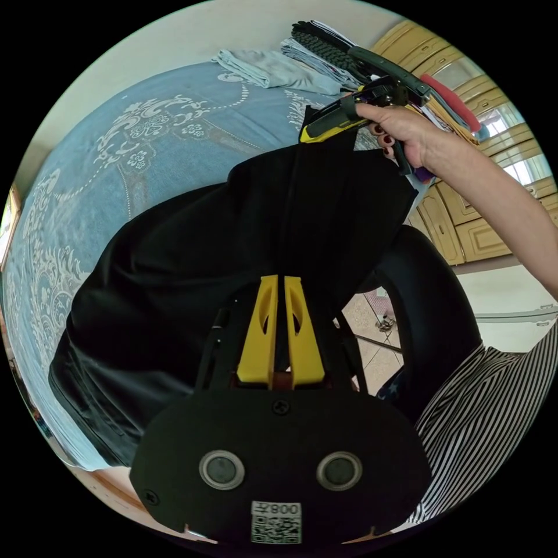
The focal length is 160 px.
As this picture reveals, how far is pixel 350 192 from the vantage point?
1.063ft

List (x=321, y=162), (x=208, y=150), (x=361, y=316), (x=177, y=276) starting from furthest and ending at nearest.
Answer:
1. (x=361, y=316)
2. (x=321, y=162)
3. (x=208, y=150)
4. (x=177, y=276)

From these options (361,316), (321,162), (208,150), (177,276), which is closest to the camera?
(177,276)

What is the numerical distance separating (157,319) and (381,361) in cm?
164.2

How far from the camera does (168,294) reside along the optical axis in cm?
20.4

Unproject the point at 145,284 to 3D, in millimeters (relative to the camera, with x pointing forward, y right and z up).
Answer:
(188, -196, -1)

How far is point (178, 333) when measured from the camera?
0.675 feet

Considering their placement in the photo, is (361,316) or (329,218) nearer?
(329,218)

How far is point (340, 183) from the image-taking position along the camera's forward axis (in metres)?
0.320

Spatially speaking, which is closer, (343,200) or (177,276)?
(177,276)

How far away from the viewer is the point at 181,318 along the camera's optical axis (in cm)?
20.9

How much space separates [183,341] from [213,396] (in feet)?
0.663

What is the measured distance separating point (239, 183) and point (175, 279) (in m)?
0.191

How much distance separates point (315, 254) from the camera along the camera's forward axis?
11.15 inches

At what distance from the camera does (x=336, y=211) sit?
0.305m

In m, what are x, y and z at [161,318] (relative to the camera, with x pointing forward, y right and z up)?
(0.199, -0.174, -0.051)

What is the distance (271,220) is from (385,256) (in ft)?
1.112

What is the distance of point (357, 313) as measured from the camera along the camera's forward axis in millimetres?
1156

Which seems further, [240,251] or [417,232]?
[417,232]

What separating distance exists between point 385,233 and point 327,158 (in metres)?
0.233

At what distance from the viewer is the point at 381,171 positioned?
0.378 m

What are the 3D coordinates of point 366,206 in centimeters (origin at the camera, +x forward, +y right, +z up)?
(33.3, 20.4, 18.3)

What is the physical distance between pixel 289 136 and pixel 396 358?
1.862 meters
